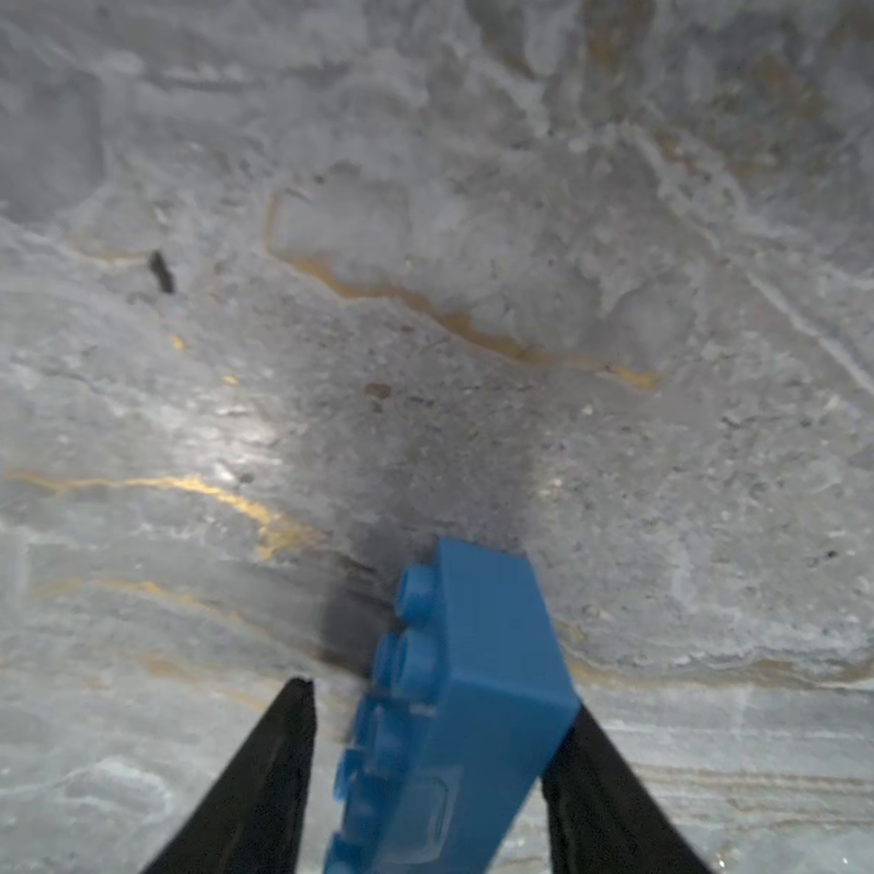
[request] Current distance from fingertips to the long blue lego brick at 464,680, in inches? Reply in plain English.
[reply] From the fingertips, the distance to the long blue lego brick at 464,680 comes to 1.3in.
